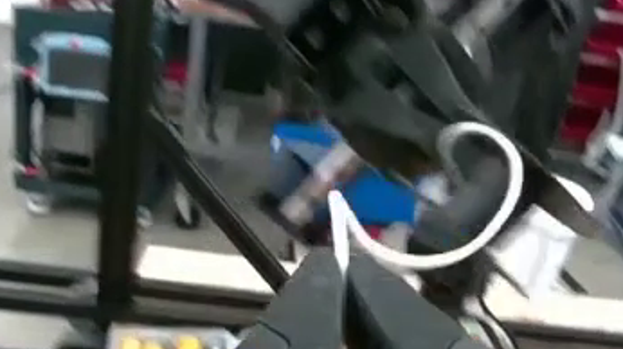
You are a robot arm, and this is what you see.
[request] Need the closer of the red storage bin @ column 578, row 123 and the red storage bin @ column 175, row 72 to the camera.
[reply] the red storage bin @ column 175, row 72
